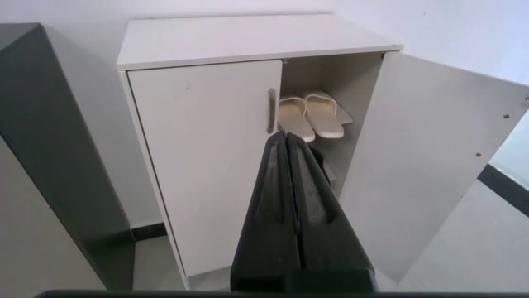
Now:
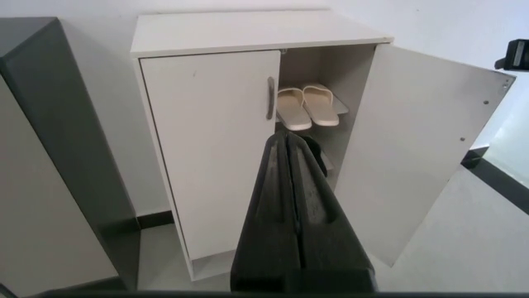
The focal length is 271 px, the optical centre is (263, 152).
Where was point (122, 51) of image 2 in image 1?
[111, 59]
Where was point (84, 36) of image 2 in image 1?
[72, 43]
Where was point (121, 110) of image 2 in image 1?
[112, 120]
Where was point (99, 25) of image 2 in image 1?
[87, 31]
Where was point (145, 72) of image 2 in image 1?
[134, 85]
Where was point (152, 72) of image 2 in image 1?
[141, 85]
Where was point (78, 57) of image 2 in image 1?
[66, 65]
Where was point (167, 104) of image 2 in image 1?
[158, 119]
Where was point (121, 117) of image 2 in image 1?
[113, 128]
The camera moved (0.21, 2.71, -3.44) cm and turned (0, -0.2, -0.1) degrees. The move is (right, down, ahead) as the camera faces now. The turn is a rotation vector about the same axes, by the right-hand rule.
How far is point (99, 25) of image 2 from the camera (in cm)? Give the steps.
Same point in image 1: (87, 31)
Lens distortion: small
Corrected for the turn = (87, 31) rotated by (0, 0.2, 0.1) degrees = (89, 31)
Disparity in x = 89 - 99 = -10 px
Pixels from centre = 89 - 263 = -174 px
Depth = (focal length × move right - pixels from centre × move ahead) / disparity = (271 × 0.21 - (-174) × (-3.44)) / (-10) = (56.91 - 598.56) / (-10) = -541.65 / (-10) = 54.2 cm
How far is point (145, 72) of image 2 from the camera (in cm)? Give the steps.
Same point in image 1: (134, 85)
Lens distortion: small
Corrected for the turn = (134, 85) rotated by (0, 0.2, 0.1) degrees = (135, 85)
Disparity in y = 85 - 72 = 13 px
Pixels from centre = 85 - 152 = -67 px
Depth = (focal length × move down - pixels from centre × move ahead) / disparity = (271 × 2.71 - (-67) × (-3.44)) / 13 = (734.41 - 230.48) / 13 = 503.93 / 13 = 38.8 cm
